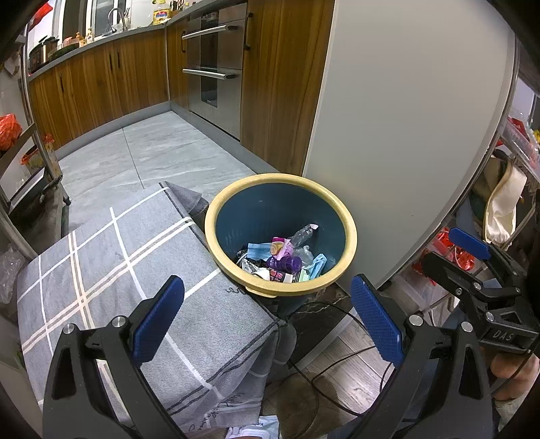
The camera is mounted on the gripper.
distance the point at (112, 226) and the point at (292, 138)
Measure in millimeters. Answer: 541 millimeters.
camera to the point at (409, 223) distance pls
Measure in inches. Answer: 12.4 inches.
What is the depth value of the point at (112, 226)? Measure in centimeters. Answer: 34.4 centimeters.
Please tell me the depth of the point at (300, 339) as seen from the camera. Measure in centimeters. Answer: 44.4 centimeters.
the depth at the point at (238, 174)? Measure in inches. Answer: 34.0 inches.
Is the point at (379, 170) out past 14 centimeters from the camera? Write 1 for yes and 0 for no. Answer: 1
